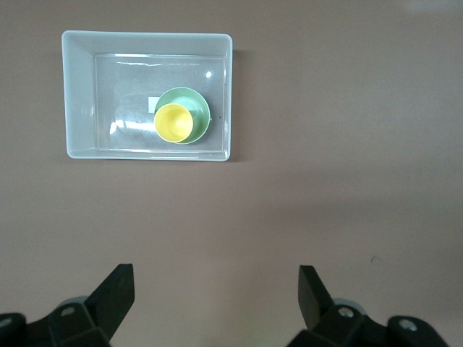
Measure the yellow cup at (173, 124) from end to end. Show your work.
Actual size ≈ 7.7 cm
Edge pixels: (173, 103), (173, 142)
Size in pixels = 142 - 103 = 39 px
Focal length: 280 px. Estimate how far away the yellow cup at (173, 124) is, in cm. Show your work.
Depth = focal length * actual size / size in pixels = 280 * 7.7 / 39 = 55.3 cm
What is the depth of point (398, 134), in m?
0.651
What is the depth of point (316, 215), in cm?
67.0
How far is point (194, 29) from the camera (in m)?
0.617
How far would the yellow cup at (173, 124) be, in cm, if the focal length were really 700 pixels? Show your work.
Depth = focal length * actual size / size in pixels = 700 * 7.7 / 39 = 138.2 cm
